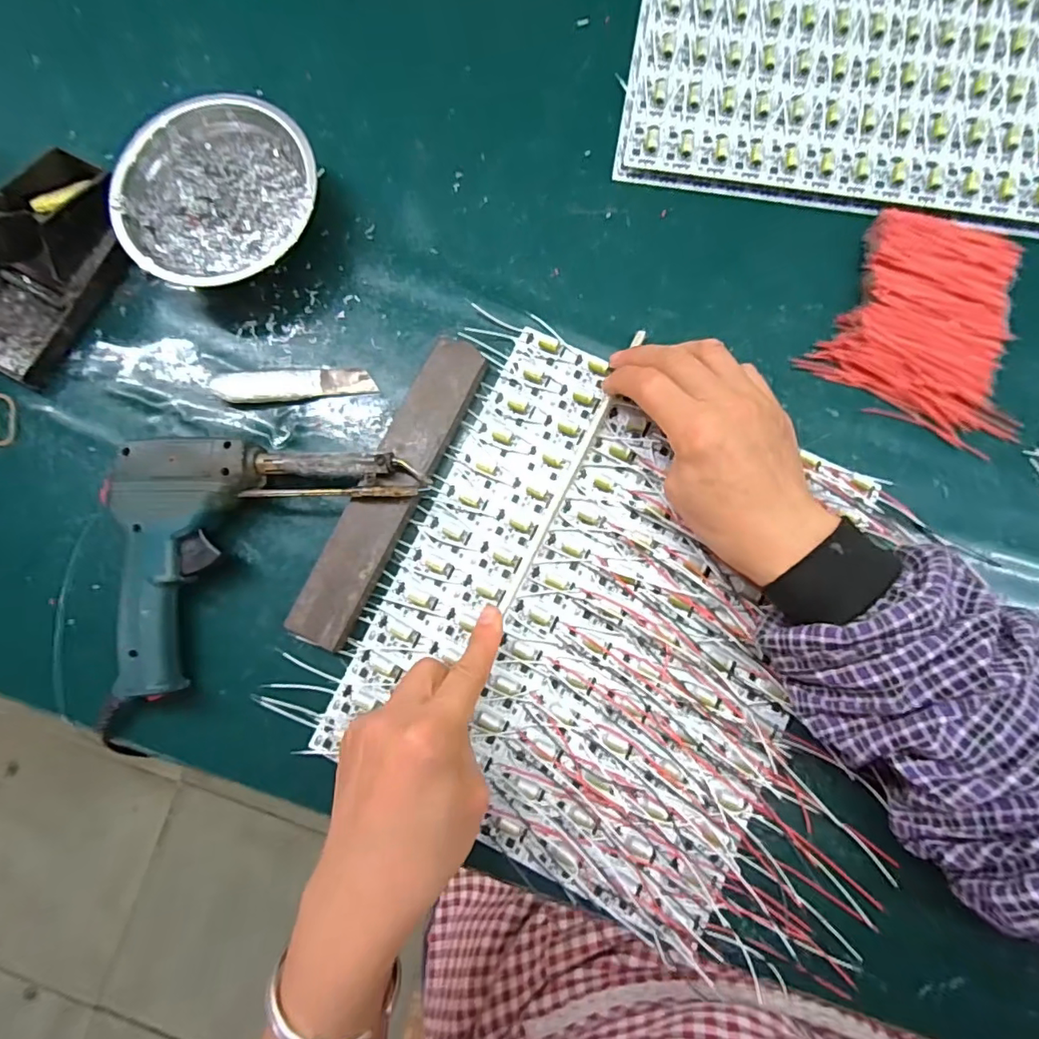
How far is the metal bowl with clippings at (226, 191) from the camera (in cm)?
34.9
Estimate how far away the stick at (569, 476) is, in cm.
33.2
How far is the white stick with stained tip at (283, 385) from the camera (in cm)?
34.3
